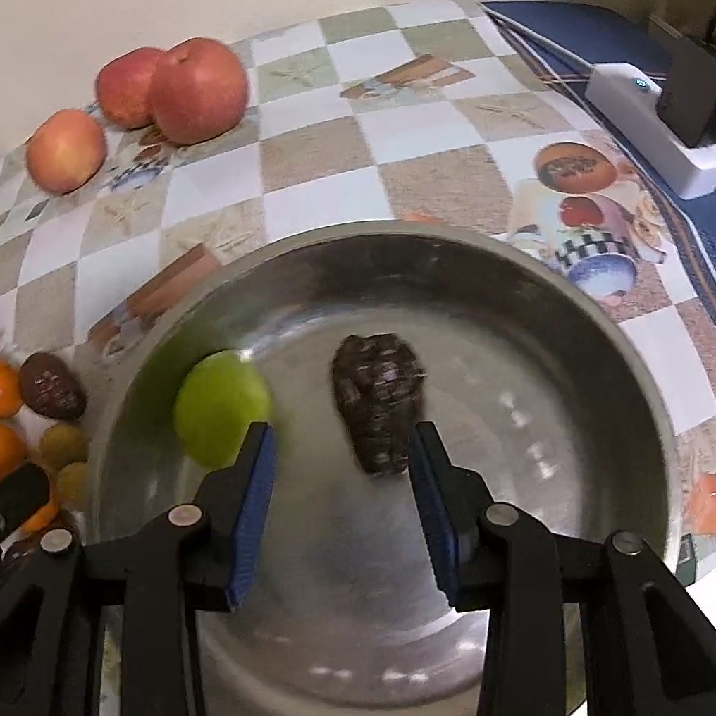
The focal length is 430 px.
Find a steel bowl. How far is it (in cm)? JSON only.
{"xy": [346, 652], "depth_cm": 13.7}
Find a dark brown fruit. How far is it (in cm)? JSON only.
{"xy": [52, 391], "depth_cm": 19.0}
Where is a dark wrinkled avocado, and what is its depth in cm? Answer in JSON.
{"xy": [377, 372], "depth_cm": 15.6}
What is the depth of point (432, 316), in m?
0.191
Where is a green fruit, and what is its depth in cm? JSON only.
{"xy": [225, 394], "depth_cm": 16.3}
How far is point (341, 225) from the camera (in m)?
0.189
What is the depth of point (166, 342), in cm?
18.0
